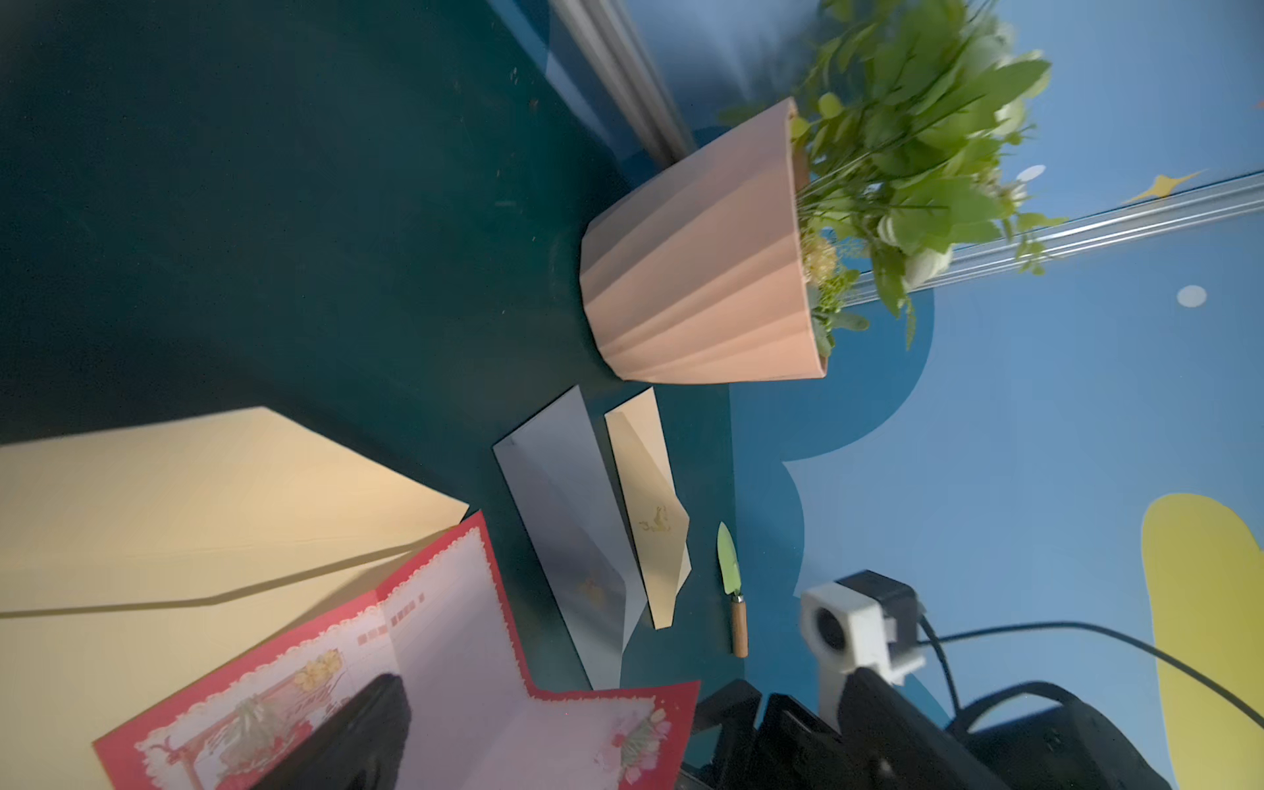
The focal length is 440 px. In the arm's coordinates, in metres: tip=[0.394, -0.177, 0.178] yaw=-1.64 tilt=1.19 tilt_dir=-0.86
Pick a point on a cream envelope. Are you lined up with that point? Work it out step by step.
Cream envelope: at (656, 514)
Going straight down, the gripper lands at: (261, 614)
Error right in the picture ≈ 0.299 m
Error up in the picture ≈ 0.048 m
Picture right, in the arm's axes = (cos(yaw), sin(yaw)) = (cos(-1.64), sin(-1.64)) = (-0.069, -0.998)
Picture up, in the arm's axes = (-sin(yaw), cos(yaw)) = (0.998, -0.069)
Move = error right × picture right + error up × picture up = 0.299 × (-0.069, -0.998) + 0.048 × (0.998, -0.069) = (0.027, -0.302) m
Target = tip + move = (0.394, -0.177) + (0.027, -0.302) = (0.421, -0.479) m
Distance to move = √(0.027² + (-0.302)²) = 0.303 m
Lined up (within 0.02 m)? 0.303 ≥ 0.02, so no
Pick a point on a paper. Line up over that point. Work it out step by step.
Paper: at (546, 456)
Going straight down, the gripper lands at: (261, 614)
Error right in the picture ≈ 0.162 m
Error up in the picture ≈ 0.081 m
Picture right, in the arm's axes = (cos(yaw), sin(yaw)) = (cos(-1.64), sin(-1.64)) = (-0.069, -0.998)
Picture up, in the arm's axes = (-sin(yaw), cos(yaw)) = (0.998, -0.069)
Move = error right × picture right + error up × picture up = 0.162 × (-0.069, -0.998) + 0.081 × (0.998, -0.069) = (0.070, -0.167) m
Target = tip + move = (0.394, -0.177) + (0.070, -0.167) = (0.464, -0.344) m
Distance to move = √(0.070² + (-0.167)²) = 0.181 m
Lined up before moving (within 0.02 m)? 0.181 ≥ 0.02, so no
